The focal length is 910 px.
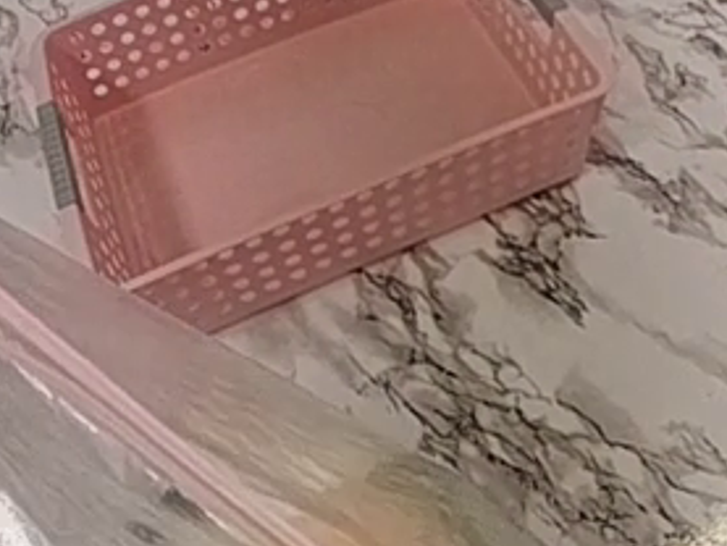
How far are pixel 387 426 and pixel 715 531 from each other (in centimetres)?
17.4

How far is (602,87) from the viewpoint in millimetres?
450

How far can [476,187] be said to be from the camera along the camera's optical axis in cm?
48.5

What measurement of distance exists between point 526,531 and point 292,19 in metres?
0.364

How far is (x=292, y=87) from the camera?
0.583 meters

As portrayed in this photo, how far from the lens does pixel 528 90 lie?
21.91 inches

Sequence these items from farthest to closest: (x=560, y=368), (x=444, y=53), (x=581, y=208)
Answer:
(x=444, y=53)
(x=581, y=208)
(x=560, y=368)

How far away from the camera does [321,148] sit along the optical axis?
0.554m

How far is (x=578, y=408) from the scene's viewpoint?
45.2cm

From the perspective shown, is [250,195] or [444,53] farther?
[444,53]

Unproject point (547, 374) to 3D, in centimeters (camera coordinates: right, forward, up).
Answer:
(9.5, 46.4, -5.3)

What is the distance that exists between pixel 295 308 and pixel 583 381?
0.163 meters

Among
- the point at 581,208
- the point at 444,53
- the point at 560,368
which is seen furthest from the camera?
the point at 444,53

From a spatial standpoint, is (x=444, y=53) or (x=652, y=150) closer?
(x=652, y=150)

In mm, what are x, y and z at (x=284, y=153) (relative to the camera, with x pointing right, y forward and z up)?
(-49, 556, 73)

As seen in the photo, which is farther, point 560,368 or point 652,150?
point 652,150

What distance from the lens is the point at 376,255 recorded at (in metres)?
0.503

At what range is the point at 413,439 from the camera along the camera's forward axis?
0.455m

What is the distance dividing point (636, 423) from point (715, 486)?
0.171 feet

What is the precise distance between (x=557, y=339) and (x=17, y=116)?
40.6 centimetres

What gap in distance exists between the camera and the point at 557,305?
1.586 feet

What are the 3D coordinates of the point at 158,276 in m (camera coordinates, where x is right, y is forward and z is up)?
(-0.098, 0.426, -0.002)

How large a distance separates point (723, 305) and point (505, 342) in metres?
0.123
